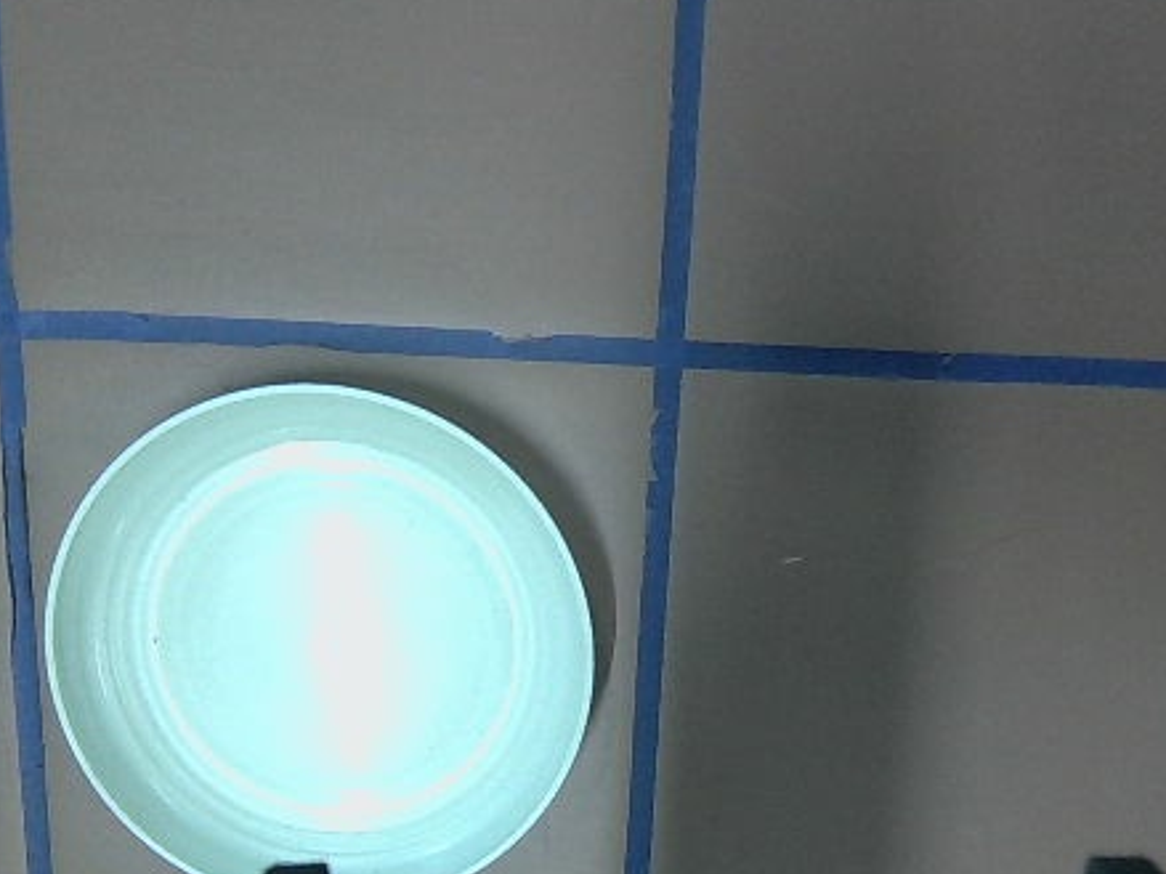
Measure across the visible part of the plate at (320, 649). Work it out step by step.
Physical size ≈ 19.7 cm
Opposite edges: (49, 604), (590, 685)
Size in the image = √((590 - 49)² + (685 - 604)²) = 547 px
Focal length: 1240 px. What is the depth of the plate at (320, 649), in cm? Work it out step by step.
Depth = focal length · physical size / size in the image = 1240 · 19.7 / 547 = 44.7 cm
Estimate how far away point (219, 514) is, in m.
0.452
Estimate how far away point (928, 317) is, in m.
0.440
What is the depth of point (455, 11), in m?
0.417
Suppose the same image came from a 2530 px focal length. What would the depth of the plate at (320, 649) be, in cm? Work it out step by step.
Depth = focal length · physical size / size in the image = 2530 · 19.7 / 547 = 91.1 cm
